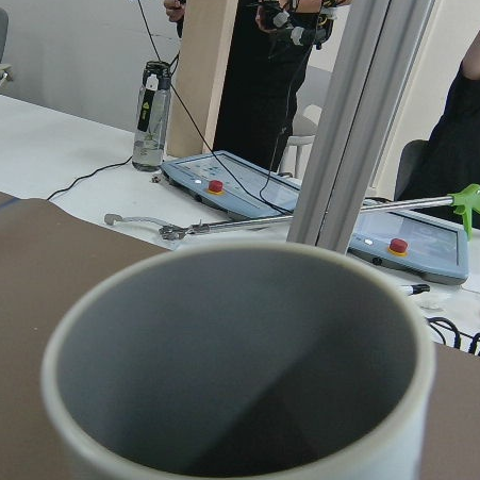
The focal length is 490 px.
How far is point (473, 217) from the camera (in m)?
1.241
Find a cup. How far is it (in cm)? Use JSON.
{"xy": [269, 362], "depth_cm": 15.7}
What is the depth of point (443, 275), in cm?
84.9
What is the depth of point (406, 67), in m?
0.417
